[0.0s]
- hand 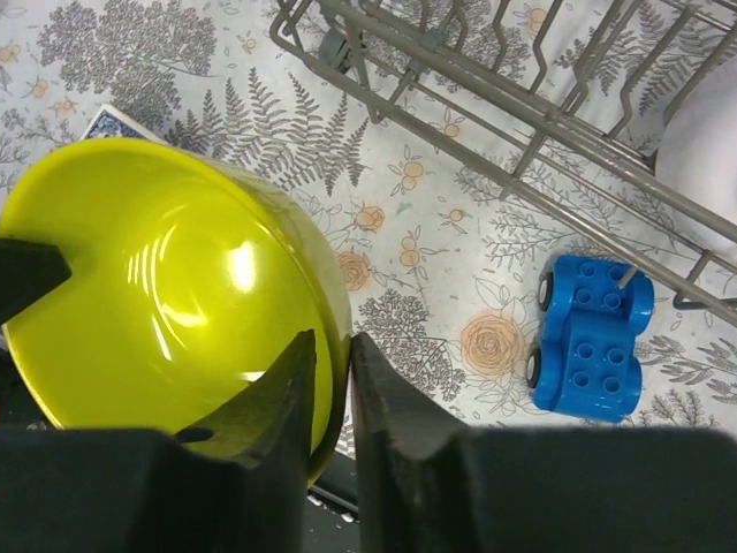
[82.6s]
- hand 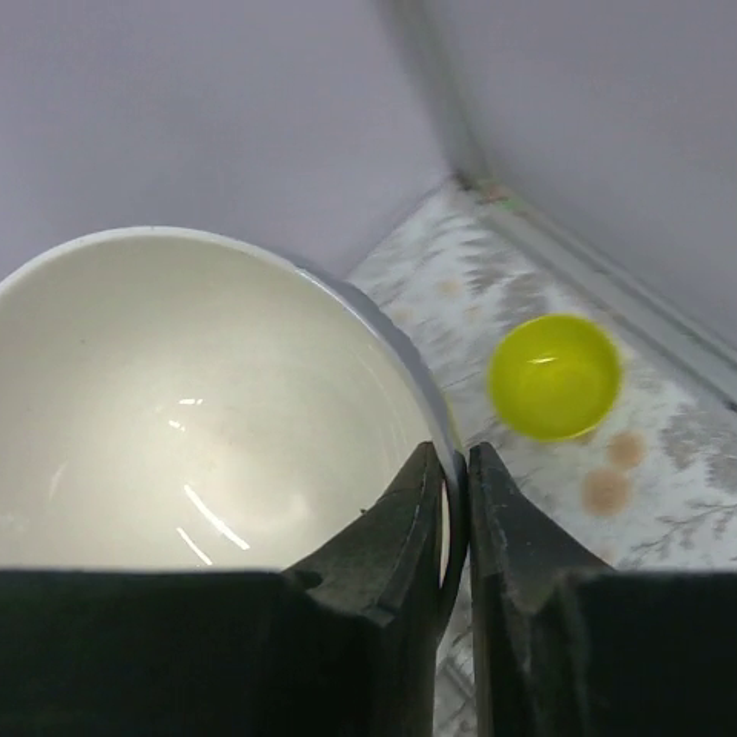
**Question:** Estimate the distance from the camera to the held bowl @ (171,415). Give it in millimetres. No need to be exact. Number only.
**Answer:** 176

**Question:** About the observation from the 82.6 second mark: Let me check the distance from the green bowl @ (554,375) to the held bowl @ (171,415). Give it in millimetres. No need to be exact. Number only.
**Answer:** 453

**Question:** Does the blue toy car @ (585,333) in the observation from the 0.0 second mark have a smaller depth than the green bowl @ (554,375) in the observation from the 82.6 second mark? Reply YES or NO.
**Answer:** YES

